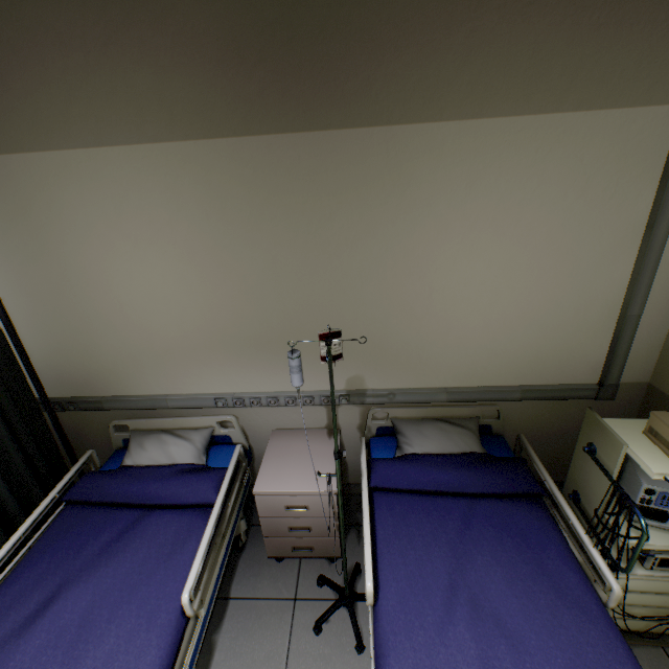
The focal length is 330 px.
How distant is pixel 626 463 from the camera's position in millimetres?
1658

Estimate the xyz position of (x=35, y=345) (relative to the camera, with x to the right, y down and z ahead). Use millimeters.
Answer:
(-2107, 77, 2354)

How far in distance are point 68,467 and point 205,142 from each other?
266 centimetres

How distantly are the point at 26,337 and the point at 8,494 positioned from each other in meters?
1.03

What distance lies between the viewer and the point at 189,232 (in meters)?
1.99

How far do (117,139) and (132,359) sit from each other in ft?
4.50

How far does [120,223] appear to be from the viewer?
1.99 m

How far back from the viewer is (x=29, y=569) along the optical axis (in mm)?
1710

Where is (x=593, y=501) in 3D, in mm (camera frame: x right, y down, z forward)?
(1308, 843, 1691)

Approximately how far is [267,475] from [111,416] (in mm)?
1402

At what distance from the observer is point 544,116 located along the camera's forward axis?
5.52 ft

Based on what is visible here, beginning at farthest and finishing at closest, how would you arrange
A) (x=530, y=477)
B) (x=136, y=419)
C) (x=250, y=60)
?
(x=136, y=419)
(x=530, y=477)
(x=250, y=60)

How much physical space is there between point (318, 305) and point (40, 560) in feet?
6.62

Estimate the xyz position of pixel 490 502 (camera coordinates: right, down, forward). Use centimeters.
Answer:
(88, 95, 188)

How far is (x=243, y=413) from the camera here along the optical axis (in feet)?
8.26

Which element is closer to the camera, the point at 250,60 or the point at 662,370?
the point at 250,60

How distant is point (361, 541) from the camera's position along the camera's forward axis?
7.88 feet

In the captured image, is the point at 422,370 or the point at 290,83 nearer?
the point at 290,83

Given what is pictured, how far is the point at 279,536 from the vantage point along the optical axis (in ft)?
7.14

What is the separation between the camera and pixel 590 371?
2250mm

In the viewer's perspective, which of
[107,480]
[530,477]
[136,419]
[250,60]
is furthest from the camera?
[136,419]

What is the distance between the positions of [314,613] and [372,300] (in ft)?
6.33

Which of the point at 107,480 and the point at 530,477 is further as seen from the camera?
the point at 107,480
